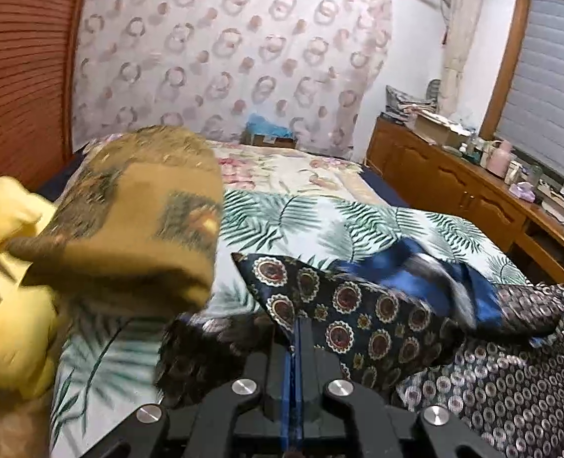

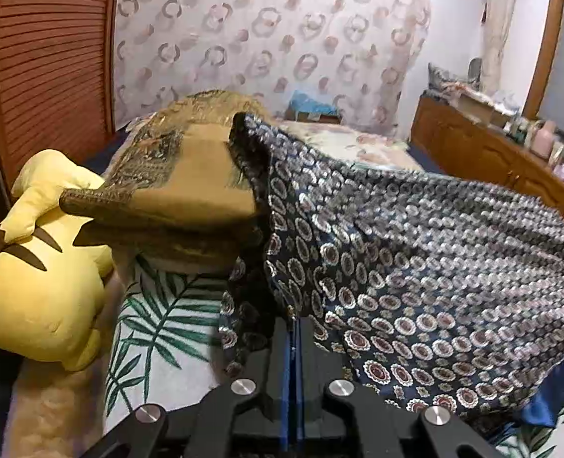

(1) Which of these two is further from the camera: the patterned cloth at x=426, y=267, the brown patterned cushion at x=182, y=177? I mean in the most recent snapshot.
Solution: The patterned cloth.
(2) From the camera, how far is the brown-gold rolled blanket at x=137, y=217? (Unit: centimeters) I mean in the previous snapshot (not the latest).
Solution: About 25.4 cm.
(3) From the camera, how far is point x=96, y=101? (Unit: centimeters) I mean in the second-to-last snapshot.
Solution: About 177.0 cm.
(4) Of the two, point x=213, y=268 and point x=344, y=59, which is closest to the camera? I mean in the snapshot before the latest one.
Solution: Point x=213, y=268.
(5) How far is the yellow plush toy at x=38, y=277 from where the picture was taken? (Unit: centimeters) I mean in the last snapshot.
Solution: About 30.0 cm.
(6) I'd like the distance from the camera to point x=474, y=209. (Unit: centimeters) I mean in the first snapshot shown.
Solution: About 146.0 cm.
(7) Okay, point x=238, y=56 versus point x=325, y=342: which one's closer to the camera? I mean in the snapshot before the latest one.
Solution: Point x=325, y=342.
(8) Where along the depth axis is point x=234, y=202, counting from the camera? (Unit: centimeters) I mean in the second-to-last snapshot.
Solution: About 41.2 cm.
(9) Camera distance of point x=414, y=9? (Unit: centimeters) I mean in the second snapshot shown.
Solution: About 168.4 cm.
